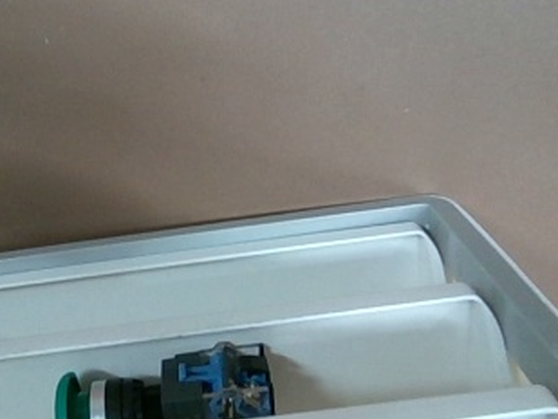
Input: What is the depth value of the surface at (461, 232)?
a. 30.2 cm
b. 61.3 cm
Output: a
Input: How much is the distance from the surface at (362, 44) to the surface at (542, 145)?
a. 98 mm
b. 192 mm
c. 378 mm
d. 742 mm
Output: a
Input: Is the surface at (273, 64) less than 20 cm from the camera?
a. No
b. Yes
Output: a
